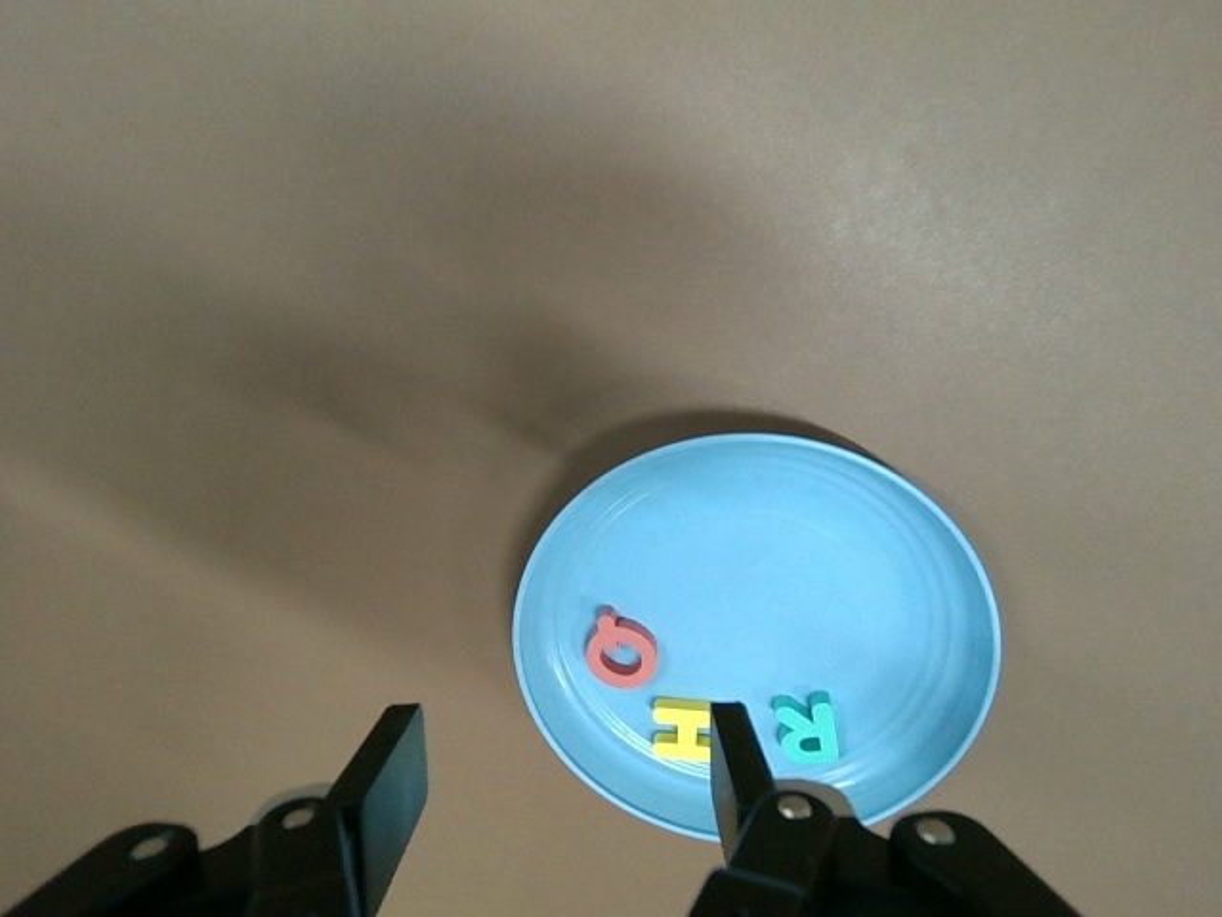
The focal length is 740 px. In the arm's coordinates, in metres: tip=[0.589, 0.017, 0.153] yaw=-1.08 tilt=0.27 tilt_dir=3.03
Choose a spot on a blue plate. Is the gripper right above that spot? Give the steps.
Blue plate: at (783, 564)
Spot straight below the gripper: (638, 493)
Error right in the image: about 0.059 m
Error up in the image: about -0.032 m
Image right, in the arm's axes = (cos(yaw), sin(yaw)) = (cos(-1.08), sin(-1.08)) = (0.471, -0.882)
Image up, in the arm's axes = (-sin(yaw), cos(yaw)) = (0.882, 0.471)
Move = error right * image right + error up * image up = 0.059 * (0.471, -0.882) + (-0.032) * (0.882, 0.471) = (0.000, -0.067) m
New position = tip + move = (0.589, 0.017) + (0.000, -0.067) = (0.589, -0.050) m
Distance to move = sqrt(0.000^2 + (-0.067)^2) = 0.067 m
Lined up (within 0.02 m)? 0.067 >= 0.02, so no
